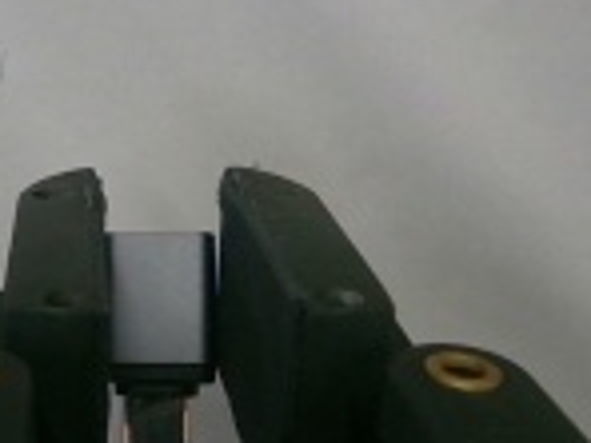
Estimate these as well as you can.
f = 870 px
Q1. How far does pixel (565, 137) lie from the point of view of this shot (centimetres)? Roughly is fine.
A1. 14 centimetres

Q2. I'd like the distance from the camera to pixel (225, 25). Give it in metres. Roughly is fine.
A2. 0.15 metres

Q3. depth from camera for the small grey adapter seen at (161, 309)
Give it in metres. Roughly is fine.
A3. 0.09 metres

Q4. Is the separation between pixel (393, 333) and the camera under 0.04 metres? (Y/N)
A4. N

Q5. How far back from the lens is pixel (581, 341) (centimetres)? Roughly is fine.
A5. 13 centimetres

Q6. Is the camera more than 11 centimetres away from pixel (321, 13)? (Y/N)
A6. Y

